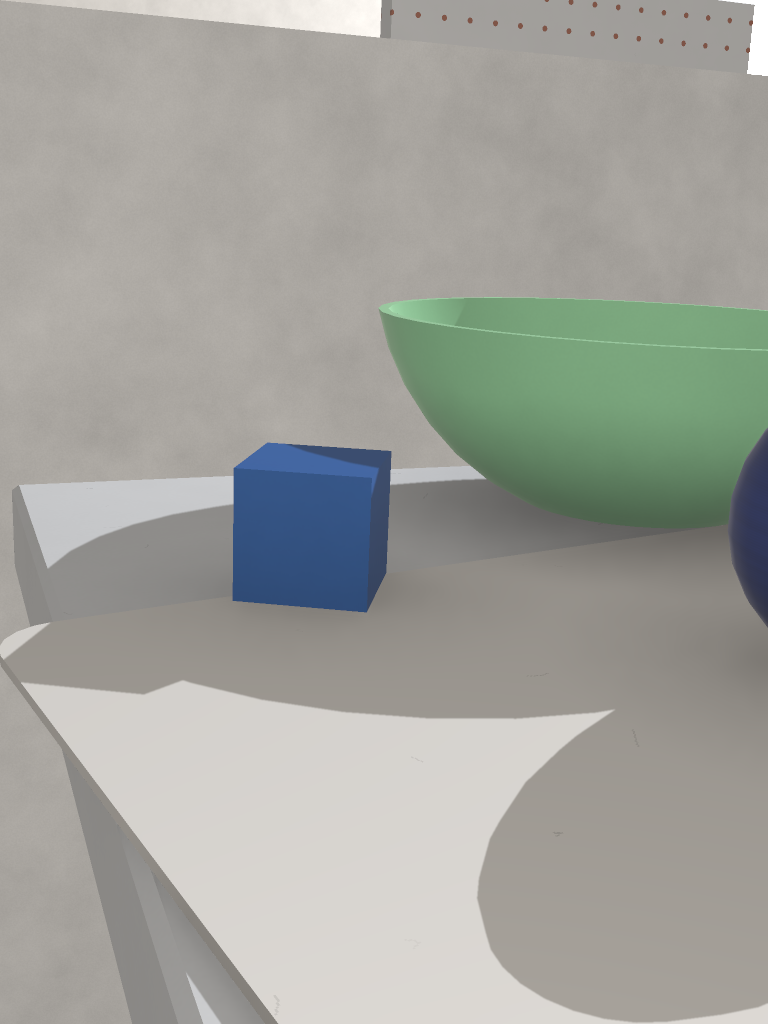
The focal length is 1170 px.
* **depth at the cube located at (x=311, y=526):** 24.3 centimeters
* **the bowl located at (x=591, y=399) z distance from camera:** 28.0 centimeters
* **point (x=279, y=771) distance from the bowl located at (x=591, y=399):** 14.0 centimeters
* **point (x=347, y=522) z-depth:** 24.1 centimeters
